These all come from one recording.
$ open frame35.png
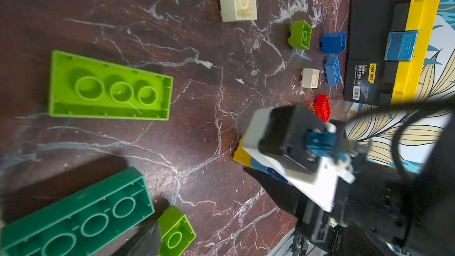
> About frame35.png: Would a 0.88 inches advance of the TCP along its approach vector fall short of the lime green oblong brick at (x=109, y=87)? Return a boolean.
true
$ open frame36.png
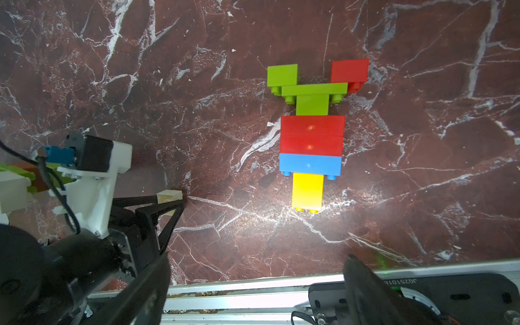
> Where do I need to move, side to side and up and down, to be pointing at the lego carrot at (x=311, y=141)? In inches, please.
right 2.2, up 0.7
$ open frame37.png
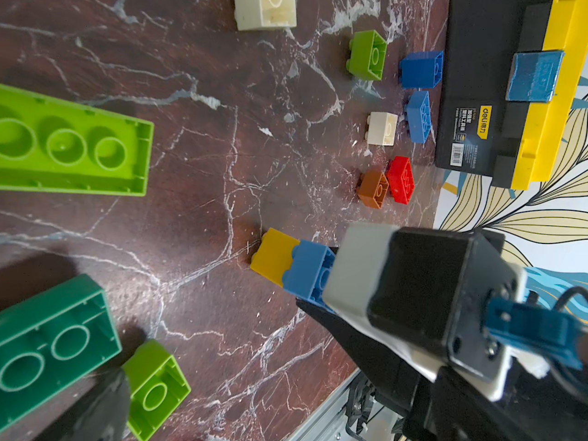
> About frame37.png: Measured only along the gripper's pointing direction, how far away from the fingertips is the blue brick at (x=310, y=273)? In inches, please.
3.4
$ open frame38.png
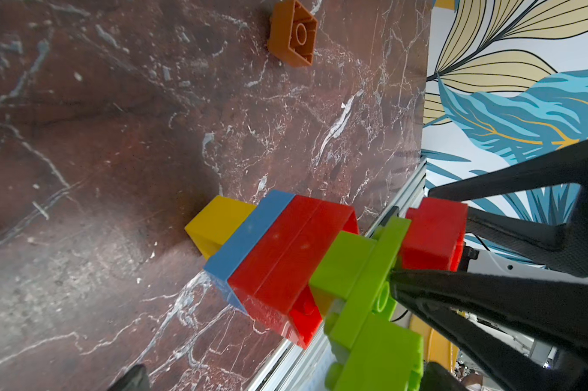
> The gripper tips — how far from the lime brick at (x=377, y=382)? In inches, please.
1.2
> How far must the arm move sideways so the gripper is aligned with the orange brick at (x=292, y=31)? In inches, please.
right 0.2
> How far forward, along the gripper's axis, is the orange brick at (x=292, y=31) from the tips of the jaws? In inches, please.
7.1
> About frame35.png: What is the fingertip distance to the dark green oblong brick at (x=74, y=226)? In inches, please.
4.1
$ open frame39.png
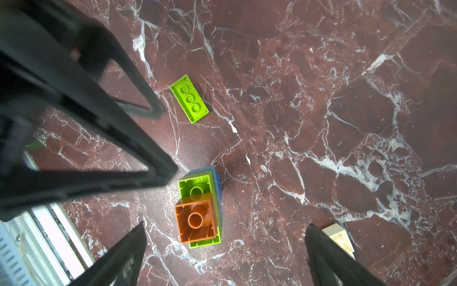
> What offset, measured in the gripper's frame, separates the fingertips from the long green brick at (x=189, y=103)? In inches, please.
left 2.2, up 1.0, forward 7.1
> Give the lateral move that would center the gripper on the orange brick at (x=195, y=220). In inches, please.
left 1.1
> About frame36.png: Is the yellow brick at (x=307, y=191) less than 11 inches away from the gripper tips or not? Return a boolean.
true
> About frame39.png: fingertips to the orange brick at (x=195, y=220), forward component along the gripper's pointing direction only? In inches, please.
1.4
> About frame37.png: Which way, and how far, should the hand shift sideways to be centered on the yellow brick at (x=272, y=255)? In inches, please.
left 0.2
